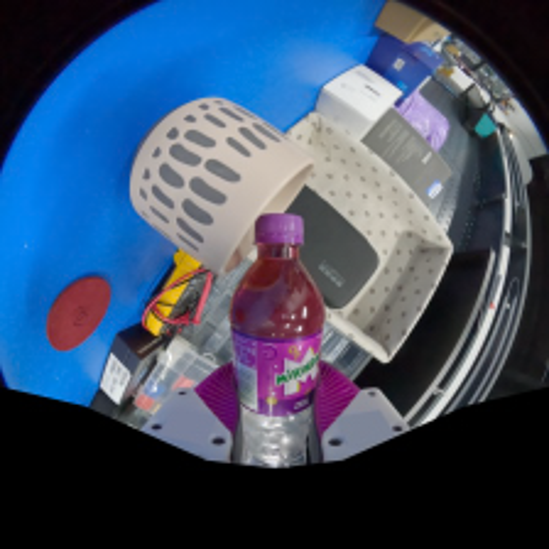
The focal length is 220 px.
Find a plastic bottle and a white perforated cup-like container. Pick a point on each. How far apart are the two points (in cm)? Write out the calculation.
Plastic bottle: at (273, 319), depth ≈ 9.7 cm
White perforated cup-like container: at (216, 167), depth ≈ 8.2 cm
Offset in the image plane ≈ 7.1 cm
Depth offset = 9.7 - 8.2 = 1.5 cm
Total distance = √(offset in the image plane² + depth offset²) = √(7.1² + 1.5²) = 7.3 cm
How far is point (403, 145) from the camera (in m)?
0.303
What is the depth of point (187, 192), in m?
0.086
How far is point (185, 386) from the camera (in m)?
0.304
